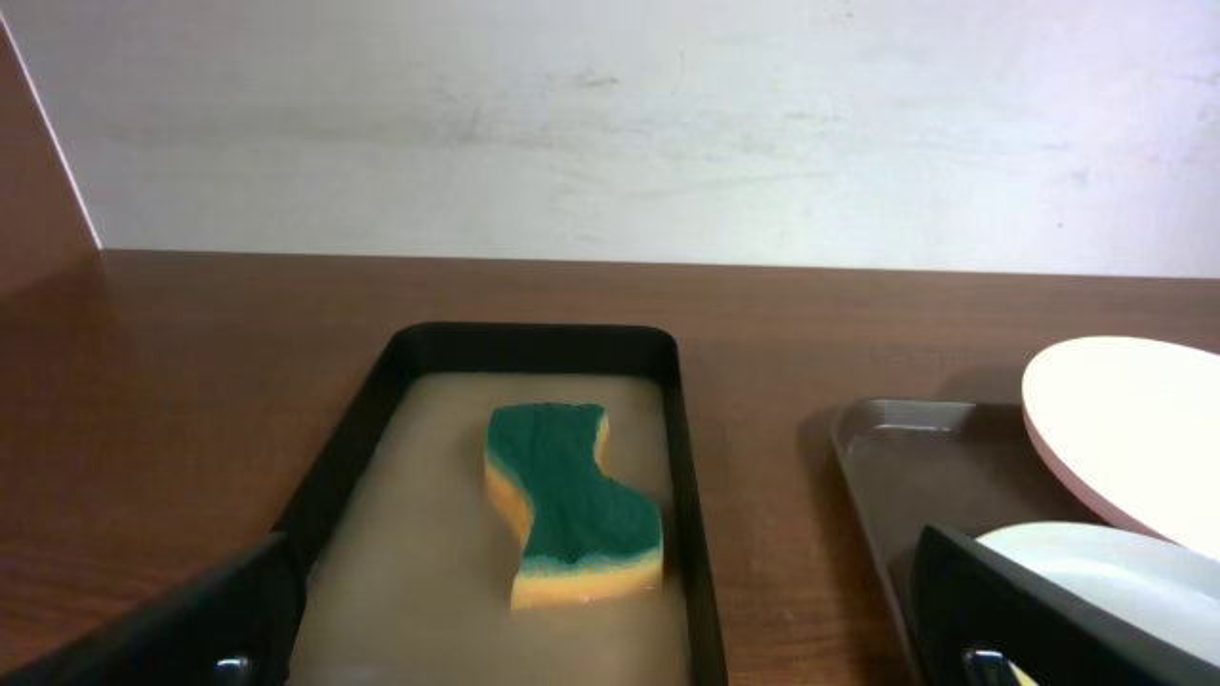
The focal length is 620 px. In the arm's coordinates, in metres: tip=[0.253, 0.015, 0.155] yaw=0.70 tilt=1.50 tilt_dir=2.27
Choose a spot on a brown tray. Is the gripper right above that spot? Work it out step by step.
Brown tray: at (942, 465)
Where the gripper would land: below the picture
Offset right in the picture ≈ 0.200 m
Offset up in the picture ≈ 0.216 m
Picture right, in the arm's axes = (cos(yaw), sin(yaw)) = (cos(0.70), sin(0.70)) = (0.765, 0.644)
Picture up, in the arm's axes = (-sin(yaw), cos(yaw)) = (-0.644, 0.765)
Move = offset right × picture right + offset up × picture up = 0.200 × (0.765, 0.644) + 0.216 × (-0.644, 0.765) = (0.014, 0.294) m
Target = tip + move = (0.253, 0.015) + (0.014, 0.294) = (0.267, 0.309) m
Distance to move = √(0.014² + 0.294²) = 0.294 m
Lined up (within 0.02 m)? 0.294 ≥ 0.02, so no
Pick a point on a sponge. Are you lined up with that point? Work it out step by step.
Sponge: at (582, 521)
Where the gripper would land: below the picture
Offset right in the picture ≈ -0.010 m
Offset up in the picture ≈ 0.139 m
Picture right, in the arm's axes = (cos(yaw), sin(yaw)) = (cos(0.70), sin(0.70)) = (0.765, 0.644)
Picture up, in the arm's axes = (-sin(yaw), cos(yaw)) = (-0.644, 0.765)
Move = offset right × picture right + offset up × picture up = -0.010 × (0.765, 0.644) + 0.139 × (-0.644, 0.765) = (-0.097, 0.100) m
Target = tip + move = (0.253, 0.015) + (-0.097, 0.100) = (0.156, 0.115) m
Distance to move = √((-0.097)² + 0.100²) = 0.139 m
Lined up (within 0.02 m)? 0.139 ≥ 0.02, so no
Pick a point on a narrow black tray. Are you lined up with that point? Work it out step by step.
Narrow black tray: at (527, 349)
Where the gripper would land: below the picture
Offset right in the picture ≈ -0.056 m
Offset up in the picture ≈ 0.307 m
Picture right, in the arm's axes = (cos(yaw), sin(yaw)) = (cos(0.70), sin(0.70)) = (0.765, 0.644)
Picture up, in the arm's axes = (-sin(yaw), cos(yaw)) = (-0.644, 0.765)
Move = offset right × picture right + offset up × picture up = -0.056 × (0.765, 0.644) + 0.307 × (-0.644, 0.765) = (-0.241, 0.199) m
Target = tip + move = (0.253, 0.015) + (-0.241, 0.199) = (0.012, 0.214) m
Distance to move = √((-0.241)² + 0.199²) = 0.313 m
Lined up (within 0.02 m)? 0.313 ≥ 0.02, so no
